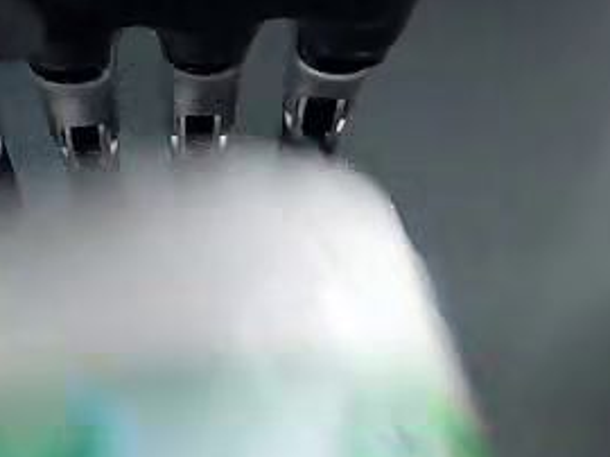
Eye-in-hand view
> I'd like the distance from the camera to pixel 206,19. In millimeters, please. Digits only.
82
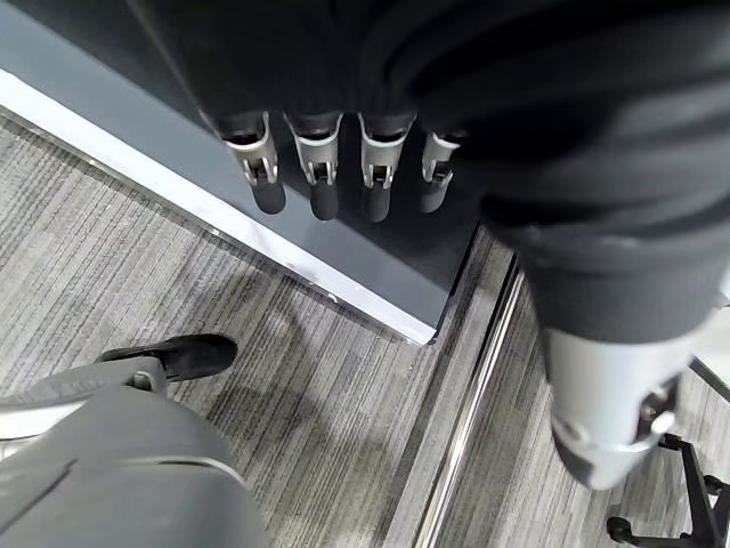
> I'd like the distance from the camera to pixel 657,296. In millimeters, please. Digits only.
61
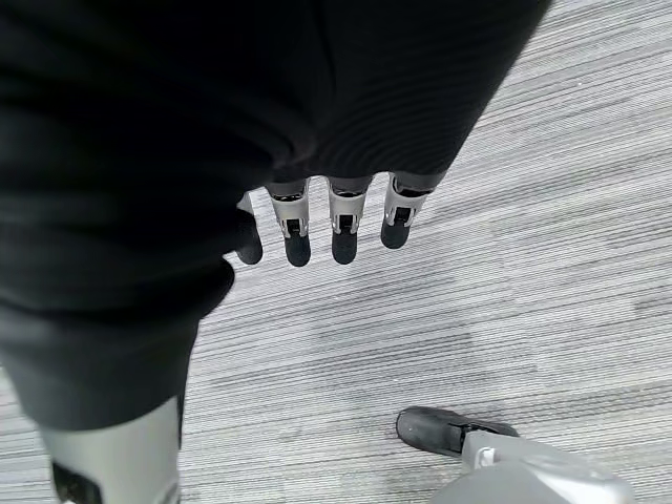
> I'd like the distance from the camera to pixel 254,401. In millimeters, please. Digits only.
688
